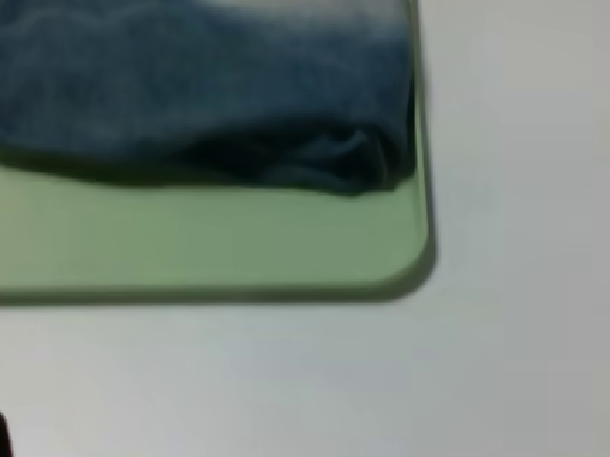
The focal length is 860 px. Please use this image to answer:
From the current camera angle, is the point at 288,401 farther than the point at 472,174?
No

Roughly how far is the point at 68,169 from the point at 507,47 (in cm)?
27.6

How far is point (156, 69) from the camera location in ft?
1.53

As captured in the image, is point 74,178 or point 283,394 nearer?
point 283,394

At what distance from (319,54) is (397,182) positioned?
0.08 metres

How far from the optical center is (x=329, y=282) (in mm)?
439

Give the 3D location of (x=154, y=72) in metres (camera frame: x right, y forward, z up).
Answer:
(-0.080, 0.465, 0.084)

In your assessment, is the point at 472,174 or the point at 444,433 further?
the point at 472,174

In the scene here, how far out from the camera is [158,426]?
0.40 meters

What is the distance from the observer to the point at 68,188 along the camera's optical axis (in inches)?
19.22

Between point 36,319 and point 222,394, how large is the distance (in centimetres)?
10.7

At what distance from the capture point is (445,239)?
0.45 metres

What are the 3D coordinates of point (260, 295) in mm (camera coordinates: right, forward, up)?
(-23, 440, -34)

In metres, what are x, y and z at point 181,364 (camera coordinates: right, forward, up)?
(-0.060, 0.419, -0.067)

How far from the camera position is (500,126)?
49.7cm

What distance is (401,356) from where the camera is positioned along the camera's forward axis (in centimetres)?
41.6

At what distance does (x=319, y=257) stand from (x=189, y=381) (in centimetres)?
9.4

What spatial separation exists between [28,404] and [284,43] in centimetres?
22.9

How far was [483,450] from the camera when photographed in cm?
38.5

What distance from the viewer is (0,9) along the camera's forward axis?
0.49 m

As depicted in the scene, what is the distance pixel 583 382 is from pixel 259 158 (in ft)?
0.67
